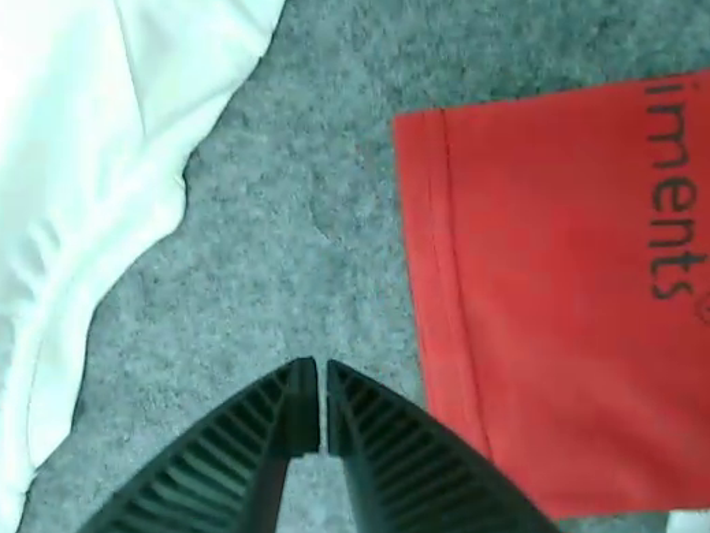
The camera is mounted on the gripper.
Q1. How long would a straight line from the grey table at pixel 315,190 to the crumpled white shirt at pixel 41,149 be? Reply in plain English.
A1. The 3D distance between the grey table at pixel 315,190 and the crumpled white shirt at pixel 41,149 comes to 3.4 inches.

Q2. How long would a straight line from the red shirt at pixel 573,287 to point 584,0 be? Reply in plain English.
A2. The 3D distance between the red shirt at pixel 573,287 and point 584,0 comes to 3.7 inches.

Q3. How long would a straight line from point 320,37 to point 450,69 be? Reply in plain English.
A3. The 3D distance between point 320,37 and point 450,69 comes to 1.8 inches.

